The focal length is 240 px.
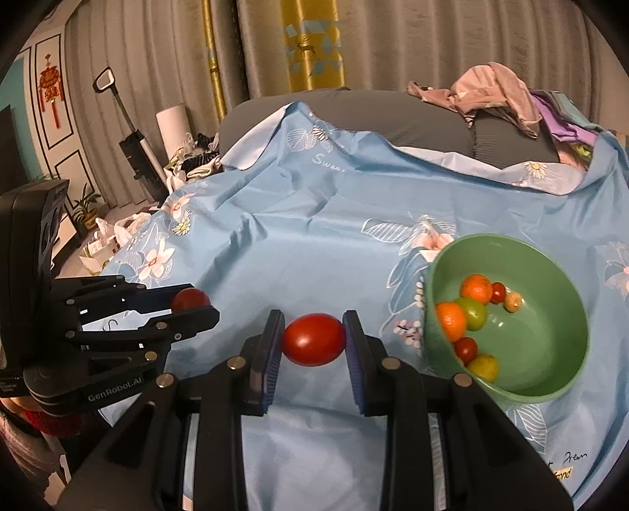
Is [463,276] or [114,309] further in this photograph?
[463,276]

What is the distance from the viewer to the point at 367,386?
2.74 inches

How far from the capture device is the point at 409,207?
0.418 m

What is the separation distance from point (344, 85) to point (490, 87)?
67.2 cm

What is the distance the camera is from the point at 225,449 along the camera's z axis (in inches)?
1.64

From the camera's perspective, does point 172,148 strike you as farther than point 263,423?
Yes

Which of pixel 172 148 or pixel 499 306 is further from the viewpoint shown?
pixel 172 148

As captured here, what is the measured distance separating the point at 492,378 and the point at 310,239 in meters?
0.312

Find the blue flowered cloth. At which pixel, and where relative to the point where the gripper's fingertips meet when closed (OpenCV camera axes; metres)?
(299, 252), offset (-0.026, -0.044, 0.233)

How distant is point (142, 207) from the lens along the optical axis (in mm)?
1585

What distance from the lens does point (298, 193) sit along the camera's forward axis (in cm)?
43.9

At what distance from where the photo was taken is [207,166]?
68.8cm

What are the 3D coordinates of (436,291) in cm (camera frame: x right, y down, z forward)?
(13.2, 3.7, 23.8)

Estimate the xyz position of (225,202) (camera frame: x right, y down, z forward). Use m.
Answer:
(-0.200, -0.121, 0.497)

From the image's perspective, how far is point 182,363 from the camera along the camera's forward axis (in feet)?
0.747

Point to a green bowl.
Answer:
(550,275)

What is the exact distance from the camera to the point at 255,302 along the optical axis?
29.8 cm

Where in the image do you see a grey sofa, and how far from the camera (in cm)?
(393, 118), 50.7 cm

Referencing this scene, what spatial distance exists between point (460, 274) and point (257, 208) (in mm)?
376

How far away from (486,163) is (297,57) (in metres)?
0.859
